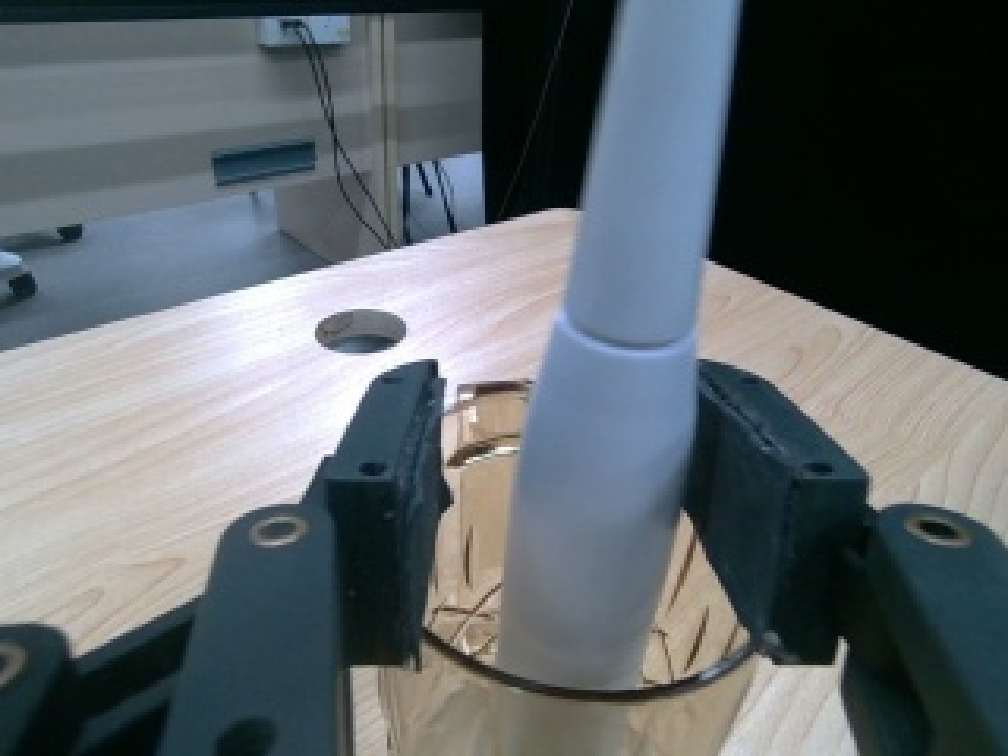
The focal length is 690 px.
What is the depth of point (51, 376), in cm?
32.4
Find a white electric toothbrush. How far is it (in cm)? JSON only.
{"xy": [609, 433], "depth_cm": 8.4}
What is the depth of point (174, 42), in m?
1.133
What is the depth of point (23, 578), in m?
0.227
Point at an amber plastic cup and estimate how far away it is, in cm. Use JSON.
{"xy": [470, 710], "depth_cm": 8.5}
